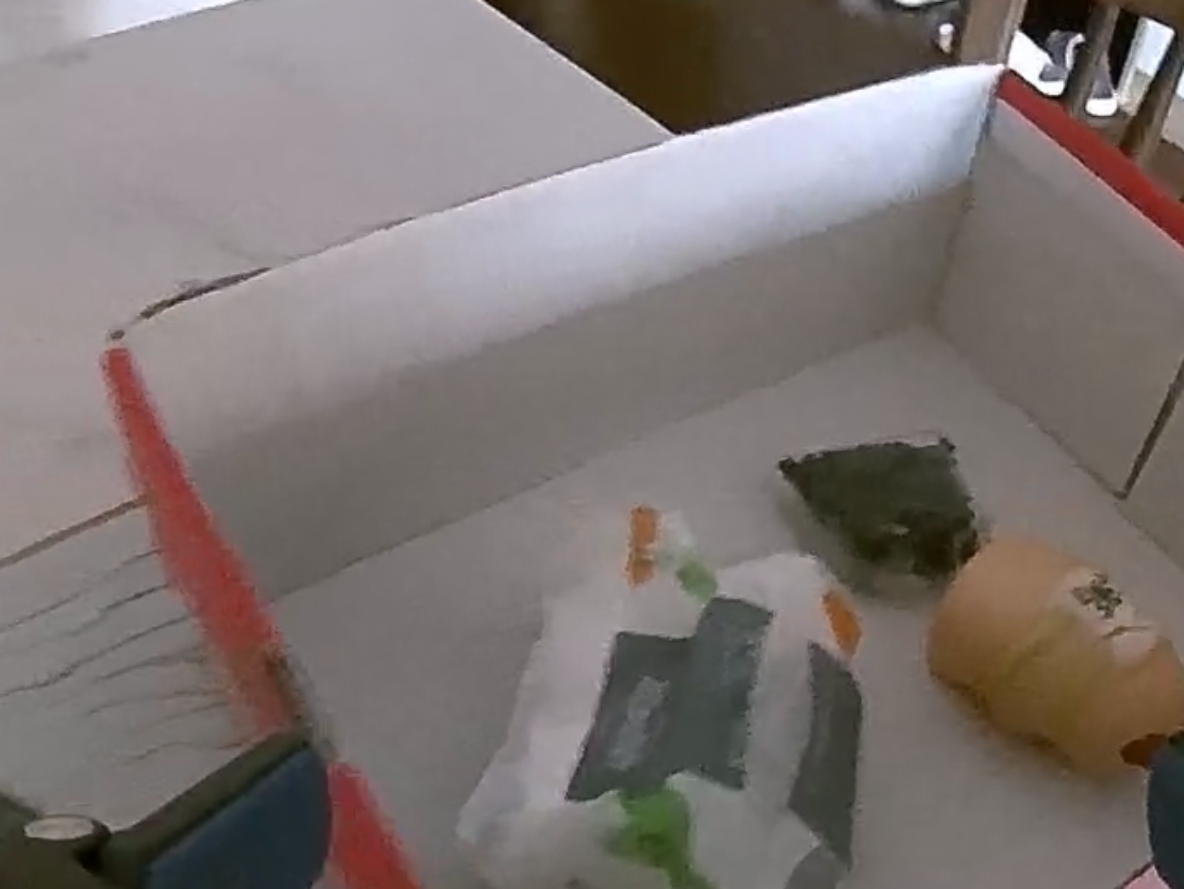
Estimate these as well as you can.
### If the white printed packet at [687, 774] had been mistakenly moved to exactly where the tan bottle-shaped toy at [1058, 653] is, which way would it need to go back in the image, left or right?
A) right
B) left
B

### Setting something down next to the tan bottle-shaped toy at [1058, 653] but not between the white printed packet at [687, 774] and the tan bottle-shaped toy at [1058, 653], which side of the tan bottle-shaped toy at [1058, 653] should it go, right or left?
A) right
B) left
A

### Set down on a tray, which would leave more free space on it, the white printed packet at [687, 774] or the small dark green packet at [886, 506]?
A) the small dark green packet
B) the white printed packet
A

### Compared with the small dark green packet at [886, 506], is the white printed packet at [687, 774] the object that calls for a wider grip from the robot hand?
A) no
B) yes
B

